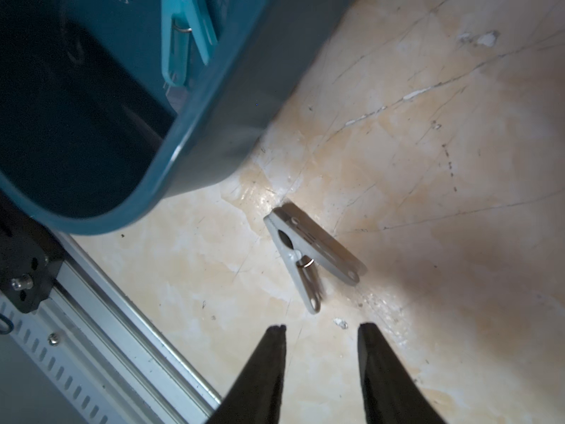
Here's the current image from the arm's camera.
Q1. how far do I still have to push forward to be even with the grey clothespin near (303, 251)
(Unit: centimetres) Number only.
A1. 3.6

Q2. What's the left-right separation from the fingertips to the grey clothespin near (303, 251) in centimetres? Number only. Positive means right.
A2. -1.2

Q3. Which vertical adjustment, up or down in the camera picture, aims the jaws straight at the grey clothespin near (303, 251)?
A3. up

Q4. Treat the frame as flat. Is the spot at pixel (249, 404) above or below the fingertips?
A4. below

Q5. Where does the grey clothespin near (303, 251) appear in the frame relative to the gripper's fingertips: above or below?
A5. above

